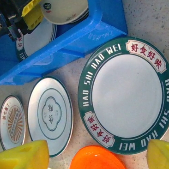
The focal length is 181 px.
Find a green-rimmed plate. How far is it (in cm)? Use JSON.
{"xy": [127, 95], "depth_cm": 28.5}
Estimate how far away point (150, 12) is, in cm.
27.3
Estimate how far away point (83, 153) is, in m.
0.325
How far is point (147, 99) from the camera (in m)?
0.260
